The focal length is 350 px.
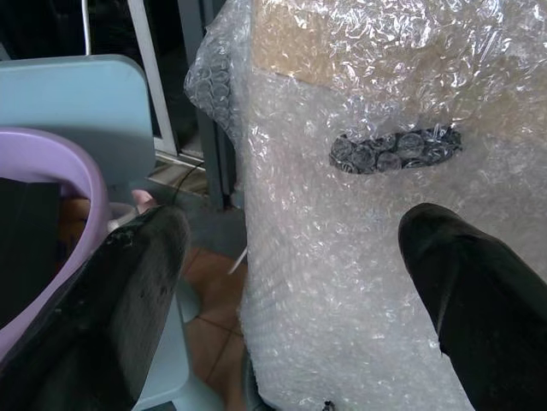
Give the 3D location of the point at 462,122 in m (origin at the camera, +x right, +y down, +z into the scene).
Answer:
(0.061, -0.028, 0.113)

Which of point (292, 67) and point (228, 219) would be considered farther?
point (228, 219)

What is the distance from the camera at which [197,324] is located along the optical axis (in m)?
0.895

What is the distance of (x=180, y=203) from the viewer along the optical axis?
111.1 cm

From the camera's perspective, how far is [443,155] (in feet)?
0.393

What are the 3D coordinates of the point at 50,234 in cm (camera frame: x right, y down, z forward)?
(-25.9, 3.2, 39.4)

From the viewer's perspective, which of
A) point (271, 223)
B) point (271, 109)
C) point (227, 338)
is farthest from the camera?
point (227, 338)

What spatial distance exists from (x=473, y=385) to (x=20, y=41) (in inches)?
52.80

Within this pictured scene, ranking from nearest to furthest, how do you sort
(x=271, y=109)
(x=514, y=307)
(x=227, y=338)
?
(x=514, y=307) → (x=271, y=109) → (x=227, y=338)

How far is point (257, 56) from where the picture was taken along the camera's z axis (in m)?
0.141

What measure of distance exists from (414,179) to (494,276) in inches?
2.78

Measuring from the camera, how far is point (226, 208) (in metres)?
1.090

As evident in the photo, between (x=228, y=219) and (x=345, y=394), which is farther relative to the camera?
(x=228, y=219)

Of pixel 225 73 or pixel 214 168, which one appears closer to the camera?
pixel 225 73

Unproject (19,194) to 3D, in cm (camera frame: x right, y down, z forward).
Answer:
(-30.7, -1.4, 40.9)

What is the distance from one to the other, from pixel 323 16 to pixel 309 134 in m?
0.044

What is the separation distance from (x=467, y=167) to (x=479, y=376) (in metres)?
0.075

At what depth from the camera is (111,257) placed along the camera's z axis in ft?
0.219

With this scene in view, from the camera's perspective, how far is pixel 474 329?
6.8cm

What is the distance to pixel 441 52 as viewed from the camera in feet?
0.351

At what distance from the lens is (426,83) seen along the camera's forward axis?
4.44 inches

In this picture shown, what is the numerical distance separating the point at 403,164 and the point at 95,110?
443mm

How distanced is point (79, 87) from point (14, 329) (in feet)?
0.977
